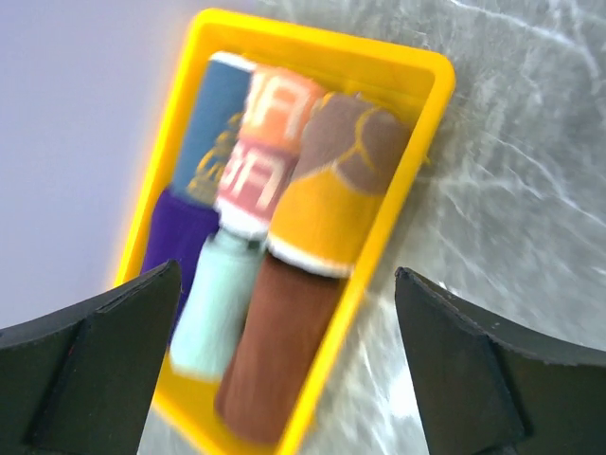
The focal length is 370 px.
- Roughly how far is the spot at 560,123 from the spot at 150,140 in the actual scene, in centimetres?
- The distance is about 35.1 cm.
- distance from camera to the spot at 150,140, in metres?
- Roughly 0.365 m.
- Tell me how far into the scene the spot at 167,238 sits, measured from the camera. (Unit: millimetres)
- 358 mm, roughly.
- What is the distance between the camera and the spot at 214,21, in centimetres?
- Depth: 34.0 cm.
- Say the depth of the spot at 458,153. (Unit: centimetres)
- It's 29.3 cm away.
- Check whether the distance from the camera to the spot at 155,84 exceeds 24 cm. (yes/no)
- yes
